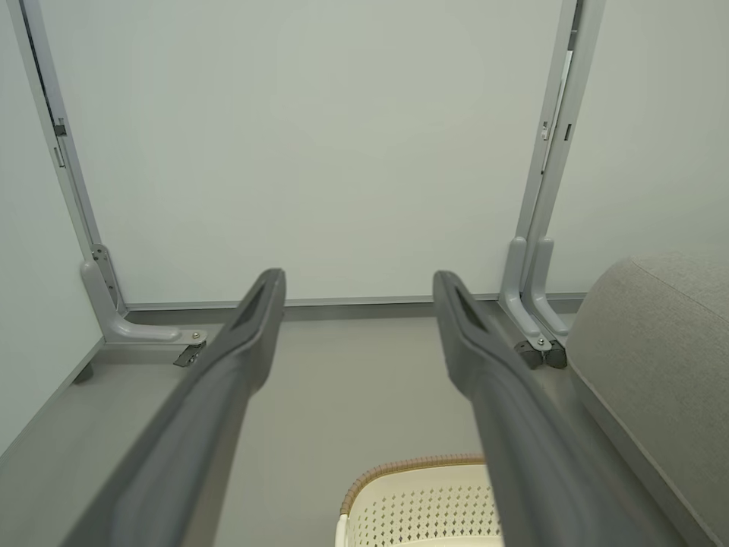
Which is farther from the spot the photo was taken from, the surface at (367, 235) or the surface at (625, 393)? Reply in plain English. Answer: The surface at (367, 235) is further.
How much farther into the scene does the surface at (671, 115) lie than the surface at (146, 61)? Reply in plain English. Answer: 162 millimetres farther.
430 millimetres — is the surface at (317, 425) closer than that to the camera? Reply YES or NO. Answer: NO.
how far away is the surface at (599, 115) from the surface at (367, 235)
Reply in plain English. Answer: Estimated: 552 millimetres.
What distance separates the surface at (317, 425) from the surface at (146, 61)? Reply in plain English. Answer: Approximately 741 millimetres.
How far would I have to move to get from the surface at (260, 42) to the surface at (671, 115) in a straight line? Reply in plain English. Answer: Around 873 millimetres.
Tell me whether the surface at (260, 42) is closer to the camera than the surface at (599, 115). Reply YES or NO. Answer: YES.
